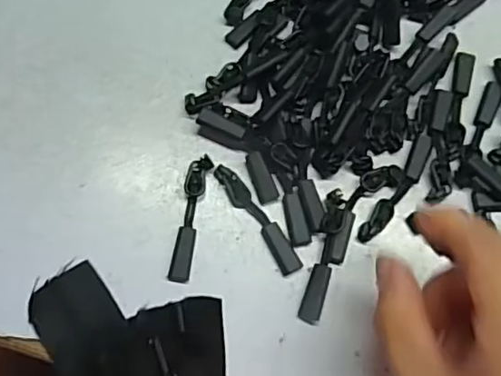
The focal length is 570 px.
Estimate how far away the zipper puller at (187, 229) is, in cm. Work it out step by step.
Opposite edges: (203, 155), (175, 282)
Actual span ≈ 6.0 cm
Span in pixels = √((203 − 175)² + (282 − 155)²) = 130 px
Depth = focal length × actual span ÷ span in pixels = 570 × 6.0 ÷ 130 = 26.3 cm
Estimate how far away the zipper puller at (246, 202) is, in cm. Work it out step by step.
Opposite edges: (218, 165), (296, 271)
Actual span ≈ 6.1 cm
Span in pixels = √((296 − 218)² + (271 − 165)²) = 132 px
Depth = focal length × actual span ÷ span in pixels = 570 × 6.1 ÷ 132 = 26.3 cm
